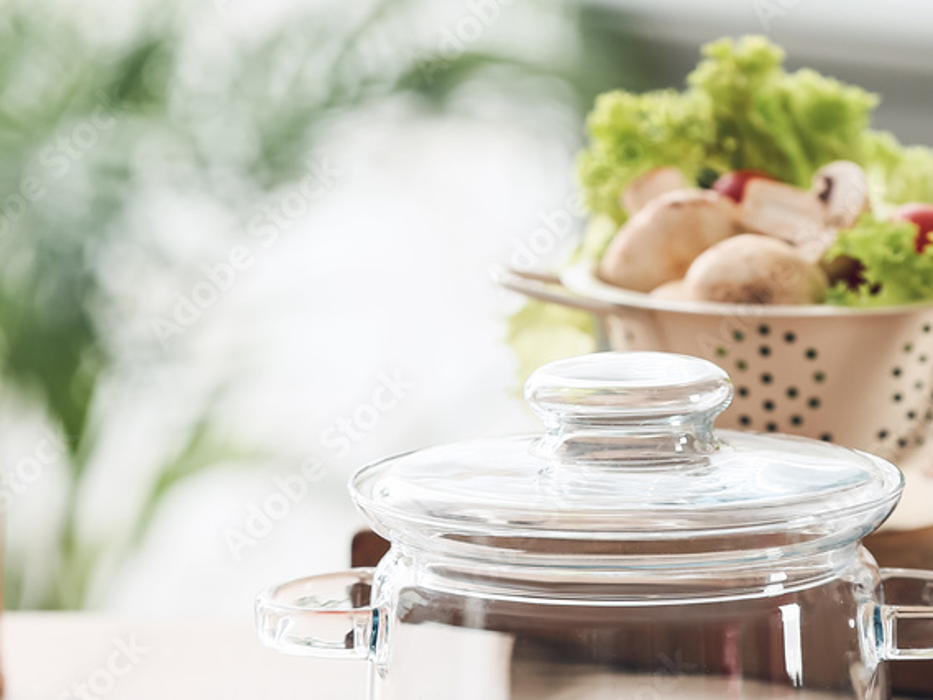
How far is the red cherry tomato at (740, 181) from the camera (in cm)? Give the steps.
Edge pixels: (712, 189), (770, 176)
Physical size ≈ 2.3 cm
Size in pixels = √((770 - 712)² + (189 - 176)²) = 59 px
Focal length ≈ 4120 px
Distance from the camera = focal length × physical size / size in pixels = 4120 × 2.3 / 59 = 160.6 cm
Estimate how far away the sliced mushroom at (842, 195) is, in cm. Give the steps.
Edge pixels: (839, 160), (839, 228)
Physical size ≈ 2.5 cm
Size in pixels = 228 - 160 = 68 px
Distance from the camera = focal length × physical size / size in pixels = 4120 × 2.5 / 68 = 151.5 cm
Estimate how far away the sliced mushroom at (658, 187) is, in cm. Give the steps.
Edge pixels: (621, 204), (682, 173)
Physical size ≈ 2.7 cm
Size in pixels = √((682 - 621)² + (204 - 173)²) = 68 px
Distance from the camera = focal length × physical size / size in pixels = 4120 × 2.7 / 68 = 163.6 cm
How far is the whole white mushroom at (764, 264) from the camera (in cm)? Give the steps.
Edge pixels: (684, 277), (826, 282)
Physical size ≈ 5.1 cm
Size in pixels = √((826 - 684)² + (282 - 277)²) = 142 px
Distance from the camera = focal length × physical size / size in pixels = 4120 × 5.1 / 142 = 148.0 cm
